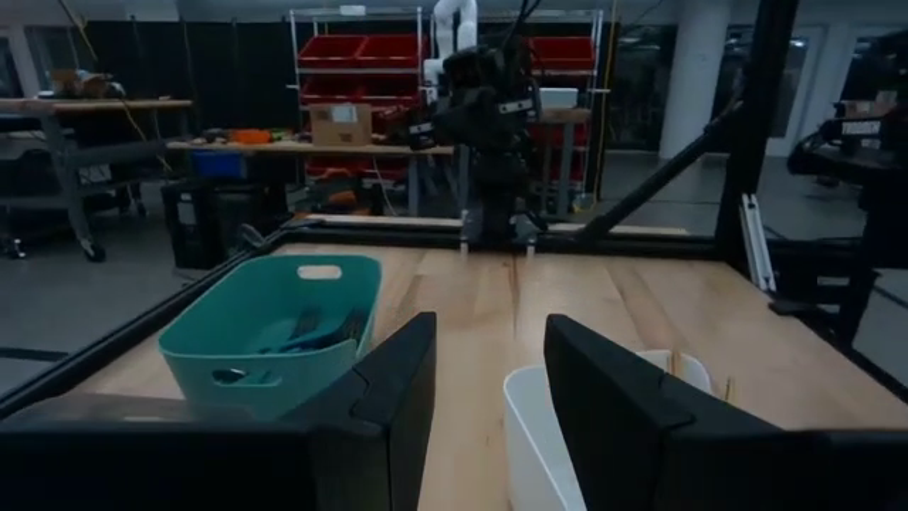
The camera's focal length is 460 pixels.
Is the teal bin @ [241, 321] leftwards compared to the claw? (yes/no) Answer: yes
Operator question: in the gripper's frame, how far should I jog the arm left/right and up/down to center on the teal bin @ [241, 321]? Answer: 220 mm to the left, then 152 mm down
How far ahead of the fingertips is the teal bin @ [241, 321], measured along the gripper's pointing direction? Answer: about 300 mm
